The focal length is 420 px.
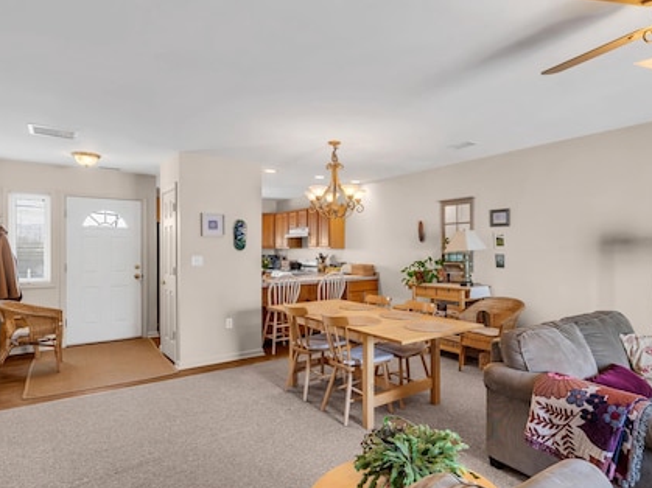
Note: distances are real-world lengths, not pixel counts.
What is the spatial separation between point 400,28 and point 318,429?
8.81ft

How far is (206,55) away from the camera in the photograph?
2.48 meters

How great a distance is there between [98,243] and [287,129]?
11.8ft

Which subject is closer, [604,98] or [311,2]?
[311,2]

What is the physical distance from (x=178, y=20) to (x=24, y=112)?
7.28ft

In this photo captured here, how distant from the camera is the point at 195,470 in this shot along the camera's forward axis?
2.62 metres

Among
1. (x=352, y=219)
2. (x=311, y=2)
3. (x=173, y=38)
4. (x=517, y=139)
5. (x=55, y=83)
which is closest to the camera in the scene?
(x=311, y=2)

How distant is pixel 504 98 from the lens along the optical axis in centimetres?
301

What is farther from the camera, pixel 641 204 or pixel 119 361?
pixel 119 361

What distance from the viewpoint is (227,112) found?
345 centimetres

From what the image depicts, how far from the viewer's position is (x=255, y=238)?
209 inches

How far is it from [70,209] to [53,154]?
96 centimetres

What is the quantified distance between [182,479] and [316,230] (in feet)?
18.3

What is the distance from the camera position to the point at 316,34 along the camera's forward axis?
2194mm

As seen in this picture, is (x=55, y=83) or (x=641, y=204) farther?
(x=641, y=204)

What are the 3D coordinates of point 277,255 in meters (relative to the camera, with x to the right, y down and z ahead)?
(-1.07, 0.28, 9.90)

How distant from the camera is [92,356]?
5.33m

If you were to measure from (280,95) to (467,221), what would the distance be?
3129 mm

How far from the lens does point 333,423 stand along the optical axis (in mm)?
3220

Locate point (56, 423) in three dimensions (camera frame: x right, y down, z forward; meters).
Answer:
(-2.04, 1.38, 3.38)

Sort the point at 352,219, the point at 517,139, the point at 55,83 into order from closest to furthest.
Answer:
the point at 55,83
the point at 517,139
the point at 352,219

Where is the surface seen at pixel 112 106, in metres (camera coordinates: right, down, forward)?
(-1.59, -1.04, 3.38)

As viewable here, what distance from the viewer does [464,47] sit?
2.26 metres
